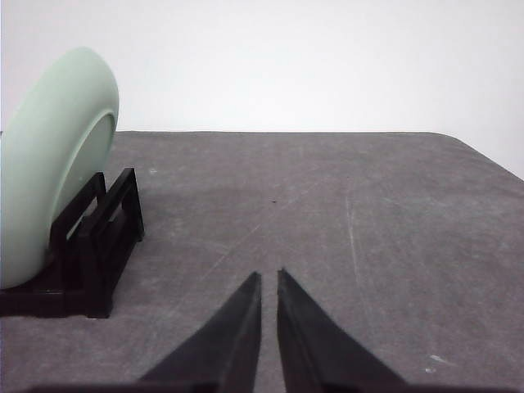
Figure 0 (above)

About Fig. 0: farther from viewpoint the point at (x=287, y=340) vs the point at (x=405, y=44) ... the point at (x=405, y=44)
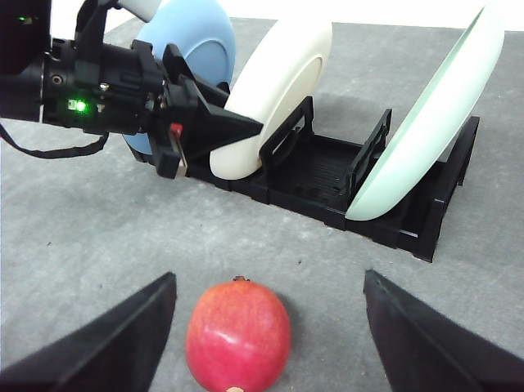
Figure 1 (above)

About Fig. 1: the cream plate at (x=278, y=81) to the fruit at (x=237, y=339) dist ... 202 millimeters
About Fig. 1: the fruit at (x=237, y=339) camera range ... 245 millimeters
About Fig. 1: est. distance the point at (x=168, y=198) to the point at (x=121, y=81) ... 198 millimeters
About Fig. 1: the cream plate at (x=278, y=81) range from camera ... 307 millimeters
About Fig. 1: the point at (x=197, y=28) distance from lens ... 369 millimeters
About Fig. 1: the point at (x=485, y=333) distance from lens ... 283 millimeters
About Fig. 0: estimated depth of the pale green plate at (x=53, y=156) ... 226 millimeters
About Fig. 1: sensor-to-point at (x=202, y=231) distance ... 404 millimeters
